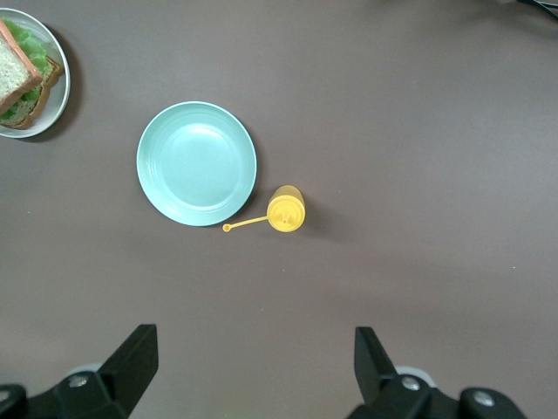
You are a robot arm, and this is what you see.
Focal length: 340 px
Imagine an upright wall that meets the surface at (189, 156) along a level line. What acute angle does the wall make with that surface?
89°.

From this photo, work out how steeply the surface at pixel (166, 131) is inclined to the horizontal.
22°.

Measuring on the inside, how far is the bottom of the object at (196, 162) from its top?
0.019 meters.

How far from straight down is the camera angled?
10°.

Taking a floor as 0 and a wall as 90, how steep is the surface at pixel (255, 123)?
0°.

